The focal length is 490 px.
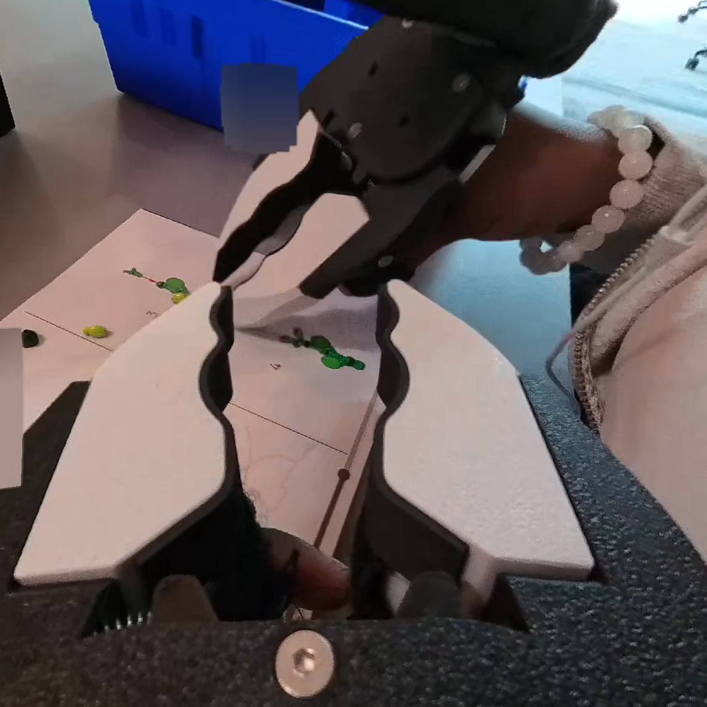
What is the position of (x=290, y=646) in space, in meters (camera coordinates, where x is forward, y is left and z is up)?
(0.053, 0.007, -0.030)

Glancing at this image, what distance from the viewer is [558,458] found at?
0.266 feet

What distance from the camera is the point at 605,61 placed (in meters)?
2.844

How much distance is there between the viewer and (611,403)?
0.742 ft

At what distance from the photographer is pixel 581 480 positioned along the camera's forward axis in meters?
0.078

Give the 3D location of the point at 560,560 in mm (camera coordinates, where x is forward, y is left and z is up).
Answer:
(68, -25, -26)

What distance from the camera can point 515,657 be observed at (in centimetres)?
5.4

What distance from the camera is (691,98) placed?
2674mm

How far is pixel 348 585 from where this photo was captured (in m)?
0.175

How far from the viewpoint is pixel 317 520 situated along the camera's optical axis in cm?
18.8

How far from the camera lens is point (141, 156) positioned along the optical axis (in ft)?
1.031

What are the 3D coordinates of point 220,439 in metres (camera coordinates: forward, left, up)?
(0.079, 0.022, -0.014)
